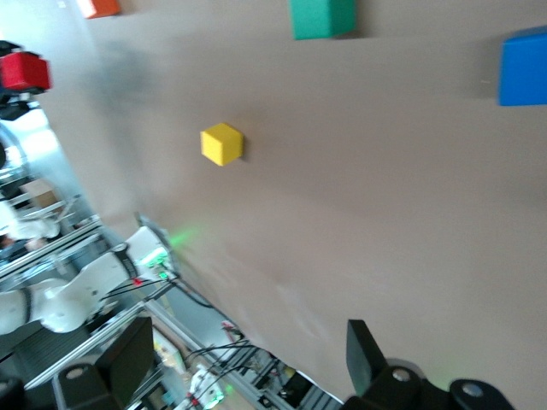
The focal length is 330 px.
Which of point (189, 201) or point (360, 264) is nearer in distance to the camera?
point (360, 264)

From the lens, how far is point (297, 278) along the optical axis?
673mm

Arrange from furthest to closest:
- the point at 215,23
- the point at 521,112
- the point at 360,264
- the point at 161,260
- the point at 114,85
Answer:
1. the point at 161,260
2. the point at 114,85
3. the point at 360,264
4. the point at 215,23
5. the point at 521,112

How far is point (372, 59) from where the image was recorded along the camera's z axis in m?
0.358

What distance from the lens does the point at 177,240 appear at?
100.2cm

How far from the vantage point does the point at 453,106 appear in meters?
0.329

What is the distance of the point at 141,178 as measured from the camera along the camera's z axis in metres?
0.944

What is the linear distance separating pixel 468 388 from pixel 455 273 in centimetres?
37.4

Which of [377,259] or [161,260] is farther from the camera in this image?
[161,260]

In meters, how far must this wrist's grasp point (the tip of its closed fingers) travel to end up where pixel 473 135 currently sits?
0.298

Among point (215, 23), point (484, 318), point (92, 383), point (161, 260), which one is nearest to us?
point (92, 383)

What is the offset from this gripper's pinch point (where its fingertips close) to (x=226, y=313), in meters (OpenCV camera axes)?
(-0.145, 0.276, 0.874)

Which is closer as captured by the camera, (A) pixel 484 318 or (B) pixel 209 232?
(A) pixel 484 318

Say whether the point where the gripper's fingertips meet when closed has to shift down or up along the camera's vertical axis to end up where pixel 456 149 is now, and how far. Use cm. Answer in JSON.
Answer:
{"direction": "up", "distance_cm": 12.0}

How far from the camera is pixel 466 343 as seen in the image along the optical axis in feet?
1.545

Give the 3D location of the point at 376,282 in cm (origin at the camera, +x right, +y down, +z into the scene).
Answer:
(16.2, 12.2, 52.9)

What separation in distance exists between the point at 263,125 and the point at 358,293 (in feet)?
1.068

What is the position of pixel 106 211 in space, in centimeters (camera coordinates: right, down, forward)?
(-70.5, 2.1, 137.1)

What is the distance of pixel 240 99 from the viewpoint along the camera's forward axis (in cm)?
52.2

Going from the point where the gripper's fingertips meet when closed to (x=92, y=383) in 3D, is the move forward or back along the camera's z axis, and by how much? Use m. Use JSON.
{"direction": "back", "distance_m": 0.063}

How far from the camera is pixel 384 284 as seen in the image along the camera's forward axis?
520 mm

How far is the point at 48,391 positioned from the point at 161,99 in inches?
25.60

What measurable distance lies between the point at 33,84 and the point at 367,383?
670mm

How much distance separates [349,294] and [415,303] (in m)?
0.121

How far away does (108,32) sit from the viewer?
676 millimetres

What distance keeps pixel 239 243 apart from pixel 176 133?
0.278 m

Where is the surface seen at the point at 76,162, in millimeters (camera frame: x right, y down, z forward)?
(-792, -174, 1305)
